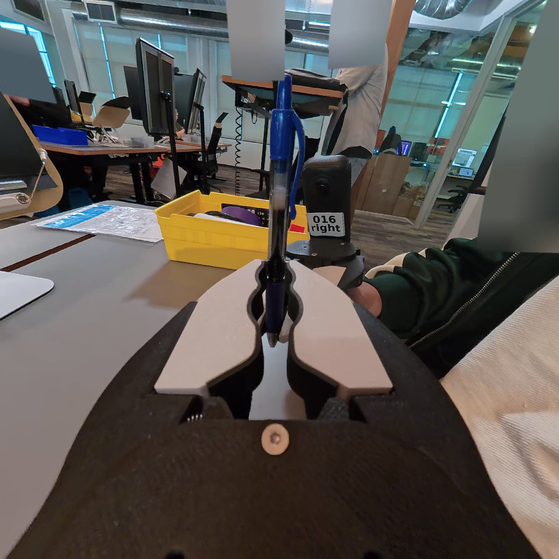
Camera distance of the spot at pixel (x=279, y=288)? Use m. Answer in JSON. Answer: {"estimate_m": 0.133}
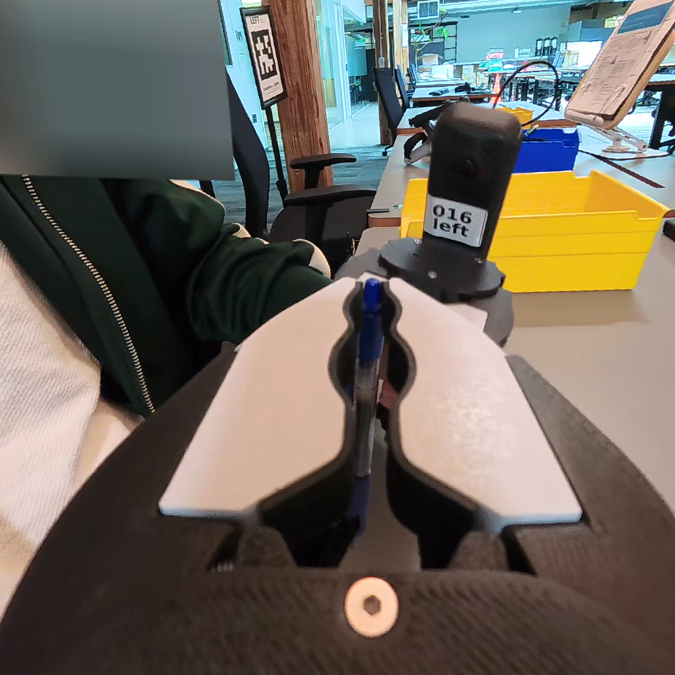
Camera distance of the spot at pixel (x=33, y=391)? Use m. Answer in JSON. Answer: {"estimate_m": 0.273}
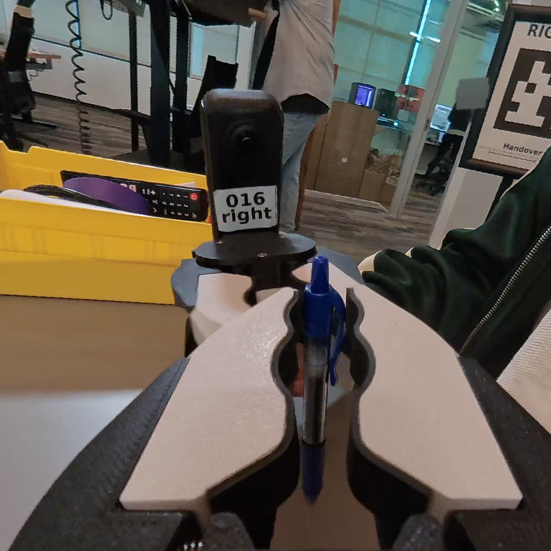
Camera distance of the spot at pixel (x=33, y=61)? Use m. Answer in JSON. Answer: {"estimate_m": 4.300}
